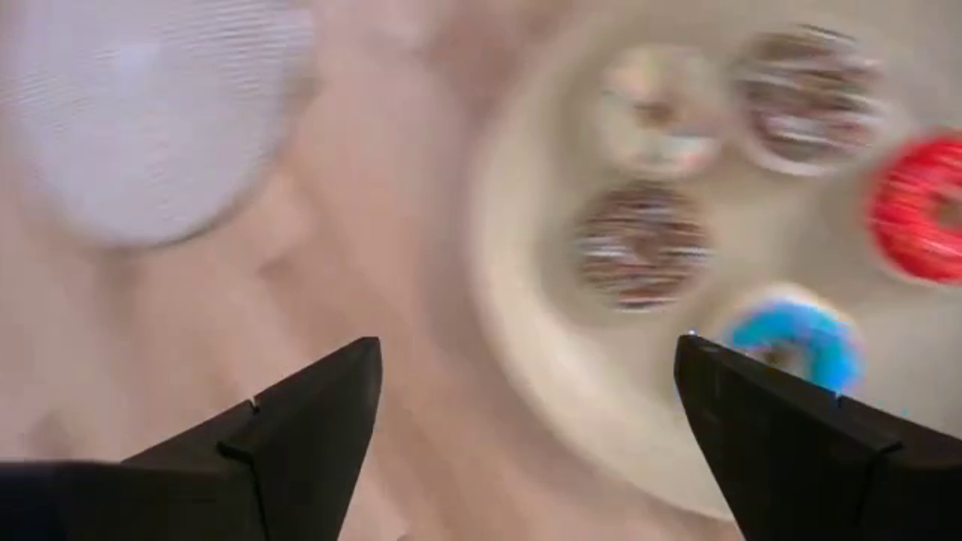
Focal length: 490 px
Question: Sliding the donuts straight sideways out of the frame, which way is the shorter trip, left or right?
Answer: Right

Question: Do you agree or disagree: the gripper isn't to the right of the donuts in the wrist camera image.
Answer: Agree

